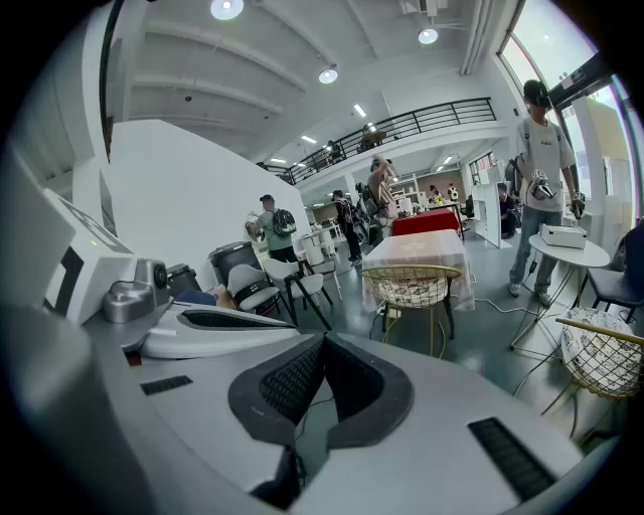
Query: Looking at this photo, would you say point column 453, row 259 is nearer to the camera than point column 345, row 265? Return a boolean.
Result: true
Query: Can you tell me which is farther away, point column 221, row 160 or point column 331, row 135?
Result: point column 331, row 135
Query: Tell me: point column 297, row 142 or point column 258, row 218, which is nearer the camera?
Result: point column 258, row 218
Query: Point column 302, row 228 is how far from the camera?
Result: 4.16m
Query: I'd like to know the distance between point column 297, row 142 and point column 302, row 228.
Result: 3.87m
Query: What's the distance between point column 331, row 135 and point column 453, row 259?
Result: 6.21m
